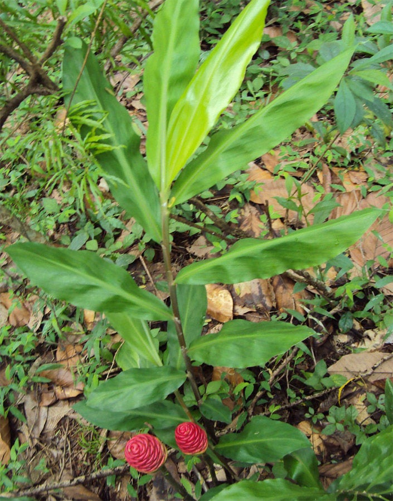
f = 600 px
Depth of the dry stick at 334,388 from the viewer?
around 44.0 inches
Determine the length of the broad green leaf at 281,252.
around 11.6 inches
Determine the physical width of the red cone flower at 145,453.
around 2.4 inches
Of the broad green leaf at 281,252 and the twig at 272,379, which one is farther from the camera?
the twig
